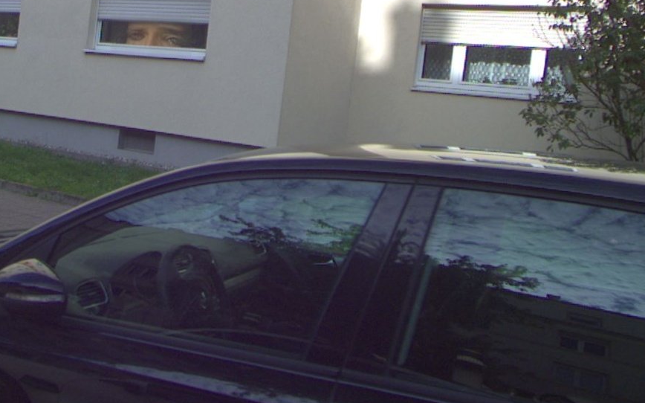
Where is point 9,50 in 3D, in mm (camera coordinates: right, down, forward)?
(-5866, -2697, 12893)

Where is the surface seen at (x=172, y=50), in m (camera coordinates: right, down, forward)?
(-2.44, -2.36, 11.63)

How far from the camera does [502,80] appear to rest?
41.0ft

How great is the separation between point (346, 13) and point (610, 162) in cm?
444

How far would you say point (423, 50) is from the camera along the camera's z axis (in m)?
12.6

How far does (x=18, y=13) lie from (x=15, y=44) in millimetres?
1181

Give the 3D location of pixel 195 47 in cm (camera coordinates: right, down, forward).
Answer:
(-205, -240, 1161)

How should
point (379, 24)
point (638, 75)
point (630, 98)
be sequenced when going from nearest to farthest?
point (638, 75)
point (630, 98)
point (379, 24)

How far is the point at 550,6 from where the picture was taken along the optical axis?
11.7m

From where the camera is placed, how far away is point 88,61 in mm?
12084

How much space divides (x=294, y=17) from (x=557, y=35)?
4.07m

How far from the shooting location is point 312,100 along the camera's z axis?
37.6ft

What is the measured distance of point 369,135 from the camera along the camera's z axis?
12828mm

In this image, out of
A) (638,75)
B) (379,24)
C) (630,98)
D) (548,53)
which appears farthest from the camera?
(379,24)

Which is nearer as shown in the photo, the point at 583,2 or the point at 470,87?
the point at 583,2

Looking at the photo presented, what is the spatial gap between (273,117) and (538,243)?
9.11 metres

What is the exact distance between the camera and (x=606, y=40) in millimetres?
8844

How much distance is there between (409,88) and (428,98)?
1.16 feet

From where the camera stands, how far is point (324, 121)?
1195cm

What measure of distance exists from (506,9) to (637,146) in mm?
2721

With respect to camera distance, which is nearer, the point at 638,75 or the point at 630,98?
the point at 638,75

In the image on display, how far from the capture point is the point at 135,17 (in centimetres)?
1186

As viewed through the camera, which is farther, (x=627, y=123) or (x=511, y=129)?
(x=511, y=129)
